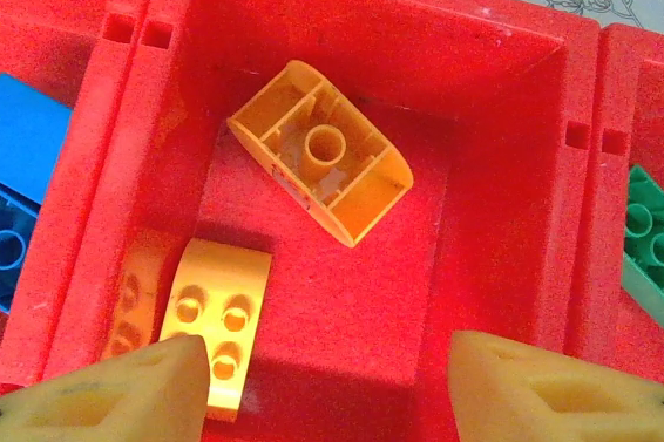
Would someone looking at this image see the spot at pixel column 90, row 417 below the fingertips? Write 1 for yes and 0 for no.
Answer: 1
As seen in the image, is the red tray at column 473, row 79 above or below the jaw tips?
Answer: above
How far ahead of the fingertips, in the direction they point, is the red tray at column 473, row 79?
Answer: 0.085 m
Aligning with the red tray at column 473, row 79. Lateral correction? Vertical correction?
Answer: right: 0.050 m, up: 0.038 m
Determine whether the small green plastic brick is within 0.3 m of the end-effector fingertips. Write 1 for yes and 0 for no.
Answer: 1
